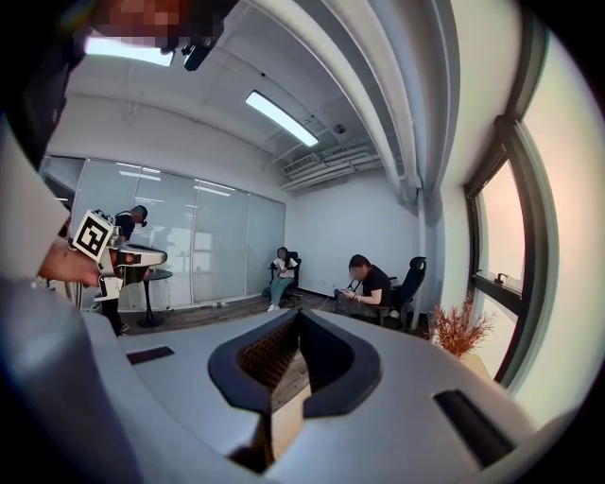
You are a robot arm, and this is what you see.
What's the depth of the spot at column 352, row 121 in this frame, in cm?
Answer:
190.7 cm
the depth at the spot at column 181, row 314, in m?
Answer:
1.775 m
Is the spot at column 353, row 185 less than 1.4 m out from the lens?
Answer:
no
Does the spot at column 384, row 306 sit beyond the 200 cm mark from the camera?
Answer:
no
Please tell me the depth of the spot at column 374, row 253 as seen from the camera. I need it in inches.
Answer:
98.5 in
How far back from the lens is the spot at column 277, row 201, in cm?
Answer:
363.6 cm
